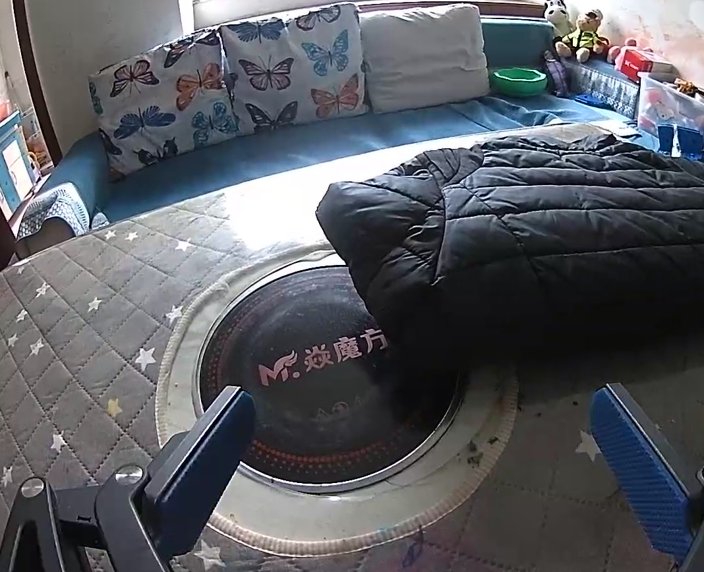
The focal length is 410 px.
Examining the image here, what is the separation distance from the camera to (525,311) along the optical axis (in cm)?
20.4

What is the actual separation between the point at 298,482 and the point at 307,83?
1926mm

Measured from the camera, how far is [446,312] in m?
0.20

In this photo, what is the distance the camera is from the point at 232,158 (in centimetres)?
168.2

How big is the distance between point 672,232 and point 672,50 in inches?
95.81

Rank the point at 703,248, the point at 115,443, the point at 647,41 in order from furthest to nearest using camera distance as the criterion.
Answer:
the point at 647,41 > the point at 115,443 > the point at 703,248

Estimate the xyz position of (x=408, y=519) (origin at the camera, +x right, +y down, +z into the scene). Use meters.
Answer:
(0.028, 0.139, 0.210)

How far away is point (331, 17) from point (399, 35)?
38.9 centimetres

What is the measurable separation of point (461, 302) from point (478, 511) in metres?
0.13

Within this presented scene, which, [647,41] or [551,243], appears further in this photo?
[647,41]

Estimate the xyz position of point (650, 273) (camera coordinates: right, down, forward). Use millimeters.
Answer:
(187, -6, 204)

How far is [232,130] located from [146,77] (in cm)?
52.1

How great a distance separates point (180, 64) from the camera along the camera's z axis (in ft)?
5.08

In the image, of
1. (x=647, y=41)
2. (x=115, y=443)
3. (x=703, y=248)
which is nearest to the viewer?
(x=703, y=248)

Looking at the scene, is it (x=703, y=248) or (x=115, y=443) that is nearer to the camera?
(x=703, y=248)

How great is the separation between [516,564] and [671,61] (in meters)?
2.64

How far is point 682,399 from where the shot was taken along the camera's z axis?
0.727ft

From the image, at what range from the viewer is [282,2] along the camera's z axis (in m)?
2.24

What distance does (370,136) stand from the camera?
5.698 feet

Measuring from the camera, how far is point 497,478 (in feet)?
0.74

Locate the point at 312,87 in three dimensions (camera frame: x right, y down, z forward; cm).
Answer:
(-22.2, -96.2, 181.6)

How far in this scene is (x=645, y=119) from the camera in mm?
1575

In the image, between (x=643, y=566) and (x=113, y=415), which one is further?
(x=113, y=415)
